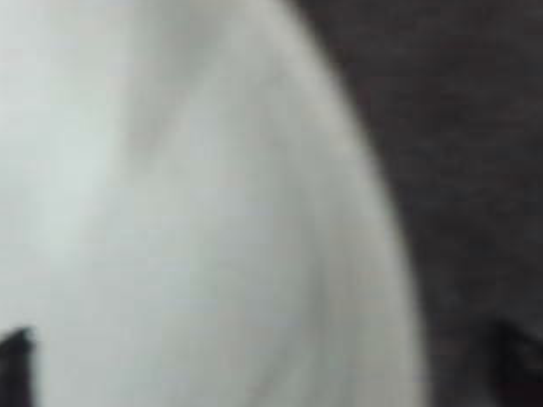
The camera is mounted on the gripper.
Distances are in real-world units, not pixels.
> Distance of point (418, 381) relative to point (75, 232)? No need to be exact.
Close to 7 cm.
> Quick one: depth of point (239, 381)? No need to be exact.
Looks like 14 cm.
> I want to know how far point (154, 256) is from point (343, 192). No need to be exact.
Somewhere around 4 cm.
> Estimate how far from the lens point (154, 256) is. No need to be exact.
I'd say 14 cm.
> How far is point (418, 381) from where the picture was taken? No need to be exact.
Maybe 13 cm.
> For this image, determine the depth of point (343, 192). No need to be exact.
Point (343, 192) sits about 12 cm away.
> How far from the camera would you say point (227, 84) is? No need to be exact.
12 cm, roughly.
